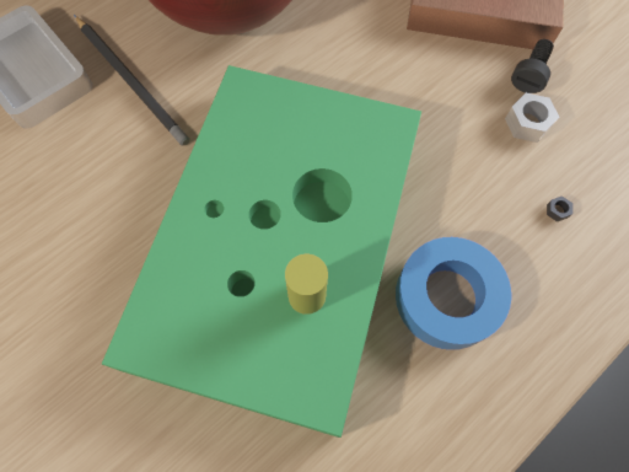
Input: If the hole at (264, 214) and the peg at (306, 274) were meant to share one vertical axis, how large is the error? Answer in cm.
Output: 5.1
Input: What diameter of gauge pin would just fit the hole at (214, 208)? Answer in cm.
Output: 1.1
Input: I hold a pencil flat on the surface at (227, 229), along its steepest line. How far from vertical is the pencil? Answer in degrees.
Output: 90
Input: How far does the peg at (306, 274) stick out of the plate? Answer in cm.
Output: 3.8
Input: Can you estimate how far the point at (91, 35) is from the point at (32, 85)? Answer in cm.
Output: 5.2
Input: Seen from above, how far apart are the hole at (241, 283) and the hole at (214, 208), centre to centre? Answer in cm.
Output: 4.6
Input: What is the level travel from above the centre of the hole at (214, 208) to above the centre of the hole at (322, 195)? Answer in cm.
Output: 6.0
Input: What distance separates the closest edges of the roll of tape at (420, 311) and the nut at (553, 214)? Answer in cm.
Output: 5.3
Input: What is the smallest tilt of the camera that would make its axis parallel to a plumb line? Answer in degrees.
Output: 21
